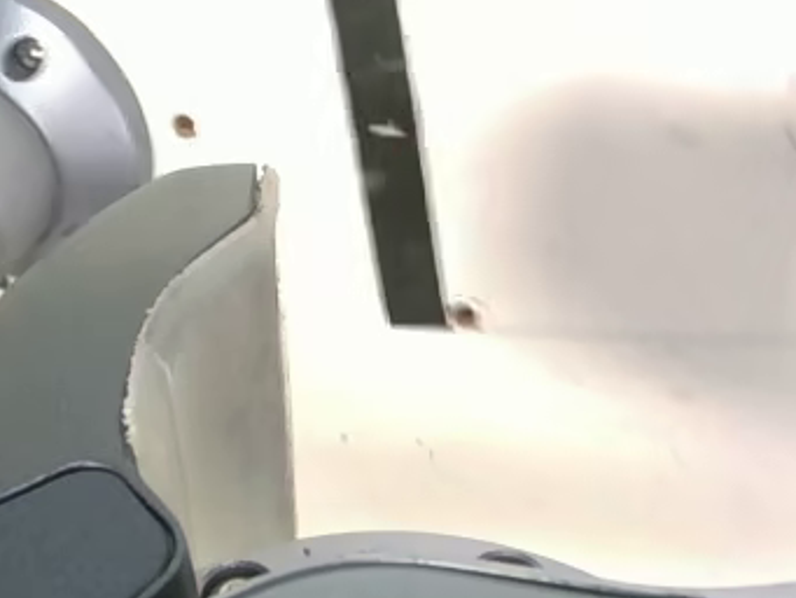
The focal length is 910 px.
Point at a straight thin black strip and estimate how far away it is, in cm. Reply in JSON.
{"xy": [369, 75], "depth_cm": 25.1}
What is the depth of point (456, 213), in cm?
26.6
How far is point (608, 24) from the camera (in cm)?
22.2
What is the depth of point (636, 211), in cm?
24.6
